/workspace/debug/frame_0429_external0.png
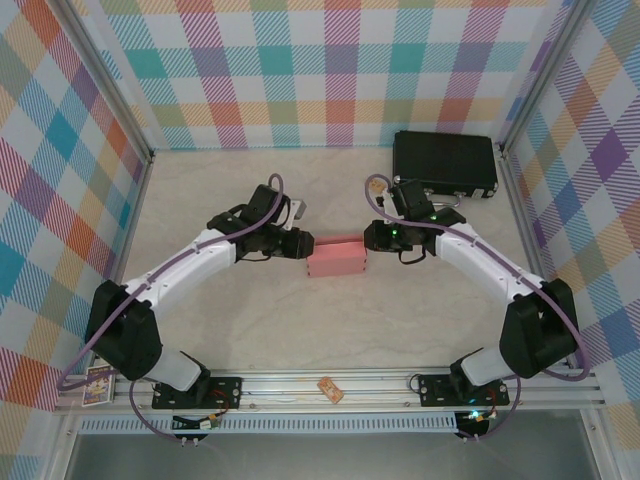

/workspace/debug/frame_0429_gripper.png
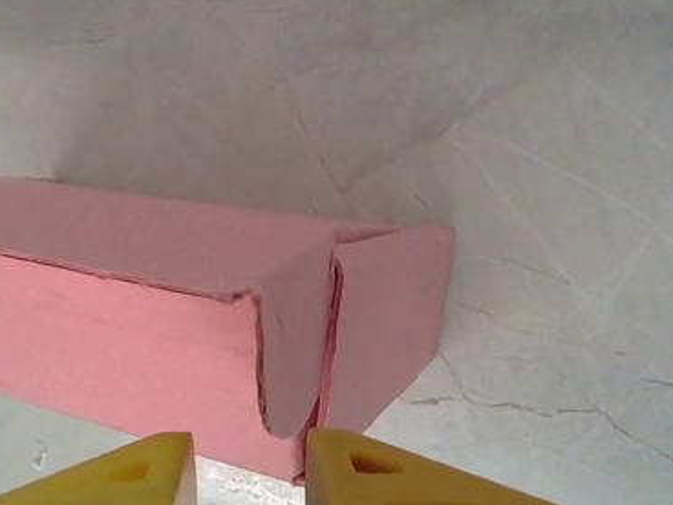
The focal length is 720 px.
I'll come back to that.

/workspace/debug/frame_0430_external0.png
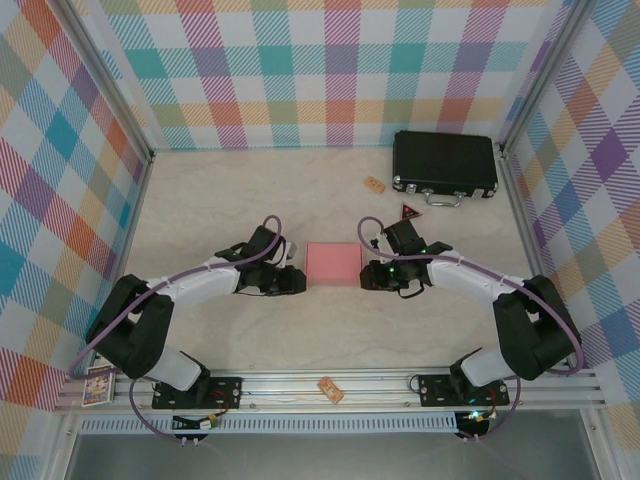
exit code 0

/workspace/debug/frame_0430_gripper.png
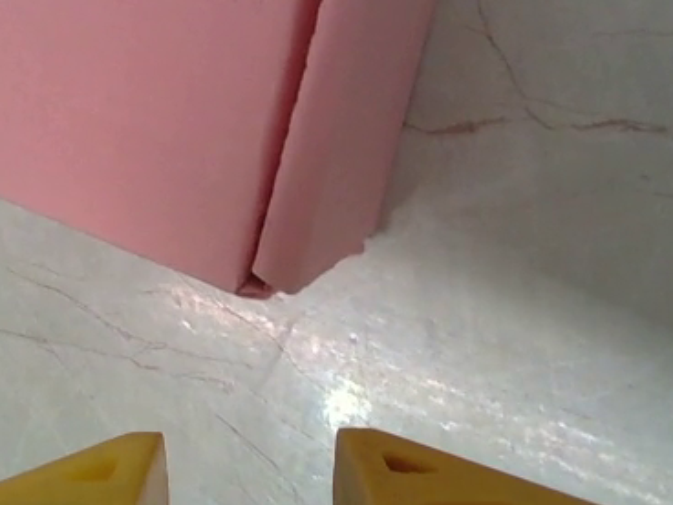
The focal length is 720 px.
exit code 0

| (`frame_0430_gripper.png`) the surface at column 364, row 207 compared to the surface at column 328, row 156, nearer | surface at column 328, row 156 |
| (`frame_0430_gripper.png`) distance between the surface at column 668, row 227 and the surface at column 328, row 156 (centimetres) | 5.7 |
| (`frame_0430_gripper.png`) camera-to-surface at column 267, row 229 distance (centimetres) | 9.3 |
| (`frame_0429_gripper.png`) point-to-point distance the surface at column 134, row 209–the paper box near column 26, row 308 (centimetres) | 3.2 |
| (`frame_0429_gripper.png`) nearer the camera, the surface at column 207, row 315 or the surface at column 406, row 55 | surface at column 207, row 315 |
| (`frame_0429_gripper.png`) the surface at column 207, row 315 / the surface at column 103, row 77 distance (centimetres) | 16.2 |
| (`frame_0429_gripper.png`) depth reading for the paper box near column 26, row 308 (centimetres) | 14.7 |
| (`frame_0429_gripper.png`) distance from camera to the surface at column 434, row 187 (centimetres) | 22.4 |
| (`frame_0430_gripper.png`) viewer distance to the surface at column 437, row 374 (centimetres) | 13.6 |
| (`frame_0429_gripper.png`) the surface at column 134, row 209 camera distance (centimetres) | 15.8 |
